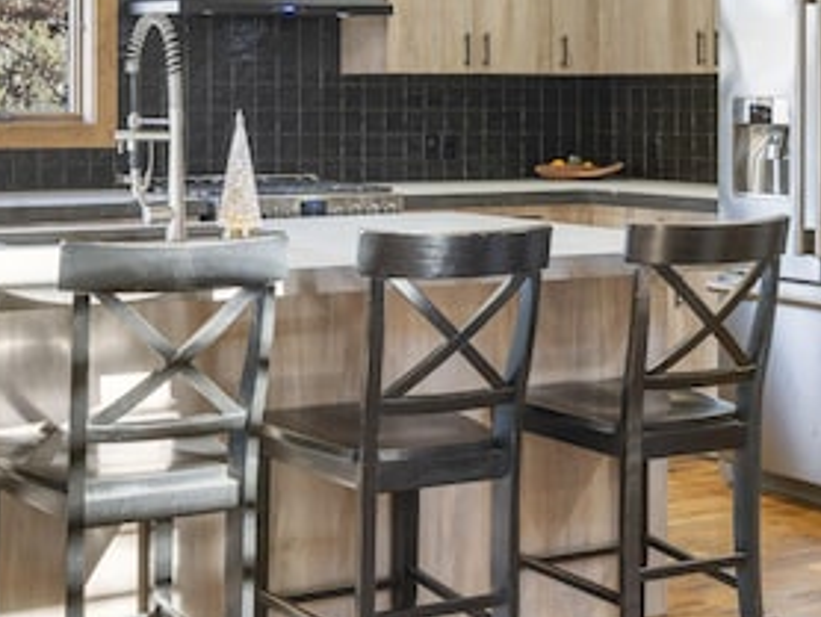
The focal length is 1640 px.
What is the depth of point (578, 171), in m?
6.672
